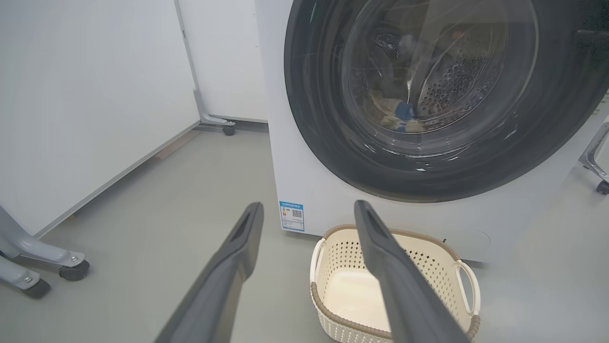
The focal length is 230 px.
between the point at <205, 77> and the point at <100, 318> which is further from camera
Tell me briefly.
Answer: Looks like the point at <205, 77>.
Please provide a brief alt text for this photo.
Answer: Gripper facing a front-loading washing machine and a basket
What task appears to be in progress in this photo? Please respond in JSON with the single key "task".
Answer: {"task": "handling laundry at a washing machine"}
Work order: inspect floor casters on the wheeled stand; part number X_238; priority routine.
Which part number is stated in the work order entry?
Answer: The part number stated is X_238.
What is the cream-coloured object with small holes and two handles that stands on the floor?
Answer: It is a laundry basket.
